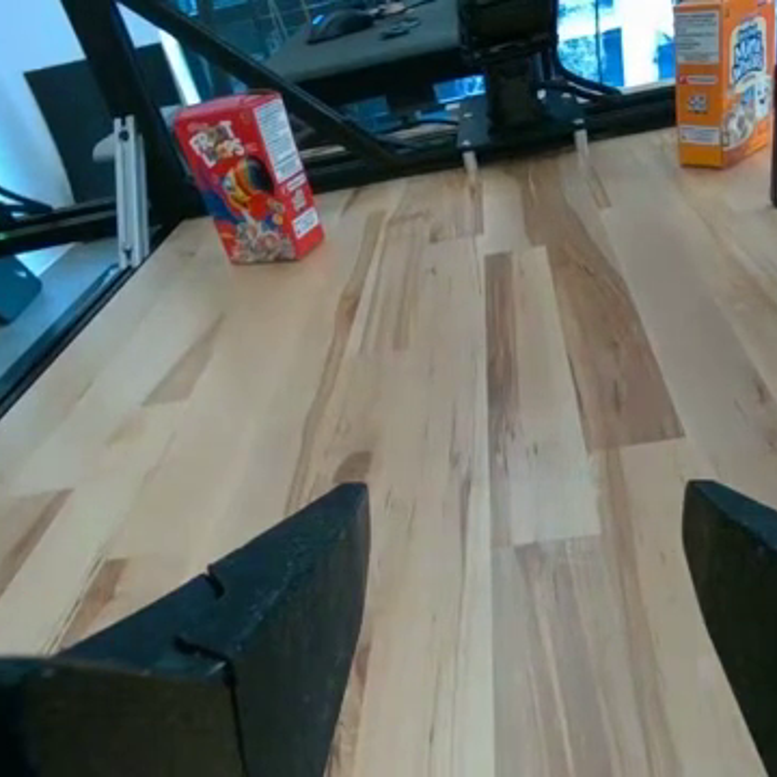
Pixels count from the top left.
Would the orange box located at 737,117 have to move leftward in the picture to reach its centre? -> yes
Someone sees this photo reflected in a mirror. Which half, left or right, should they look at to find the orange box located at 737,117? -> left
